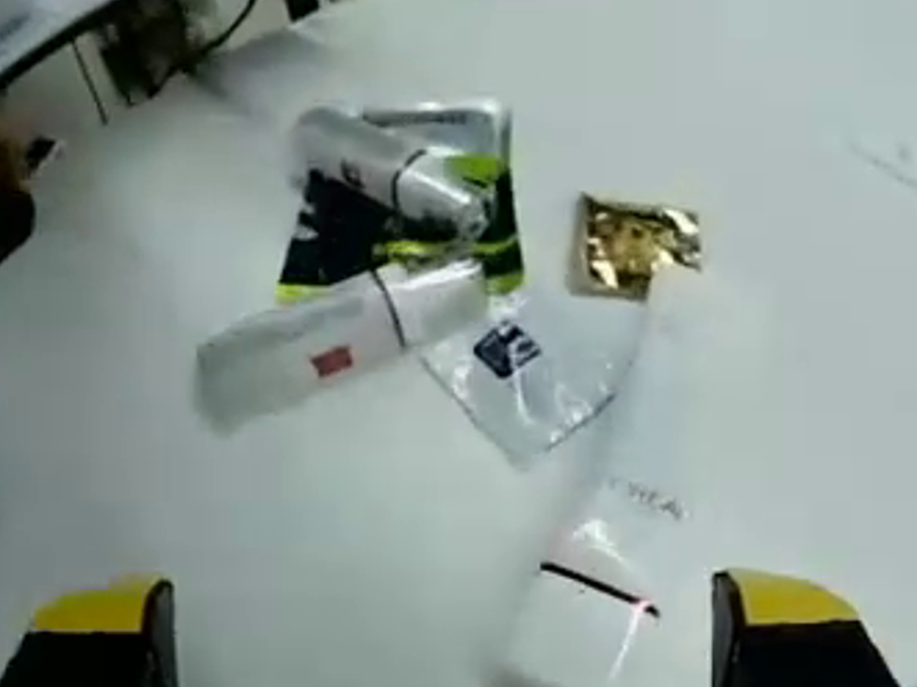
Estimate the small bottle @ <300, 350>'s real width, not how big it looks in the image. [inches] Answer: 1.3 inches
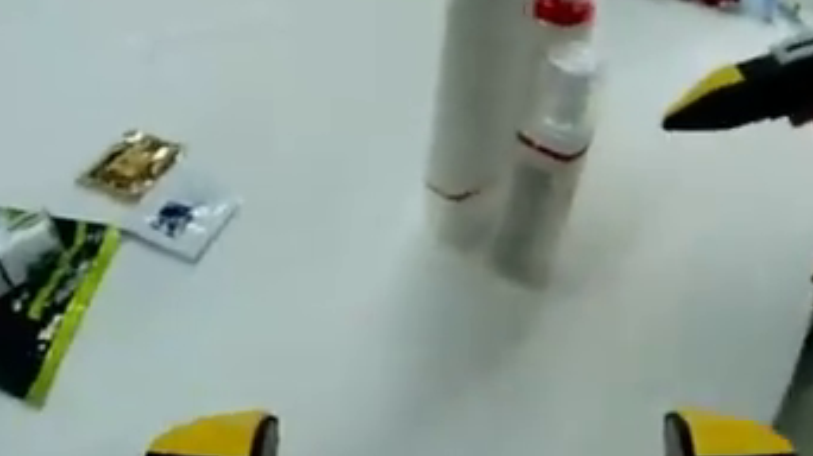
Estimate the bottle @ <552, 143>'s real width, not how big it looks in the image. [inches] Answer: 1.2 inches
